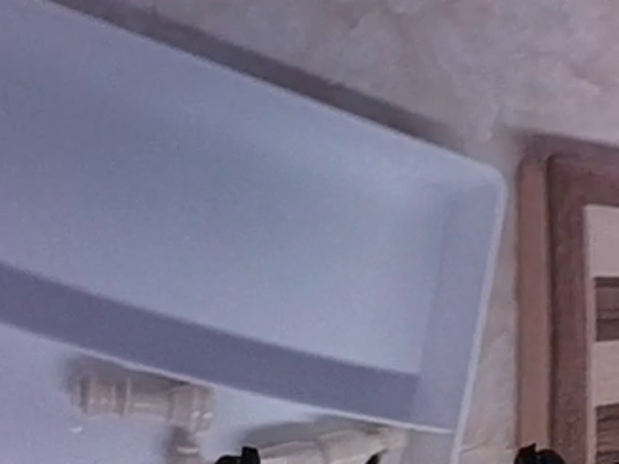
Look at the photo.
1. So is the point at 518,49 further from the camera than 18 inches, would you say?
no
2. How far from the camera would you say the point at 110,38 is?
Around 8.3 inches.
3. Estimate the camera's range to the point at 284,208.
Close to 10.1 inches.
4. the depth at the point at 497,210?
9.9 inches, roughly.
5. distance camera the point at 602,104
Estimated at 13.0 inches.
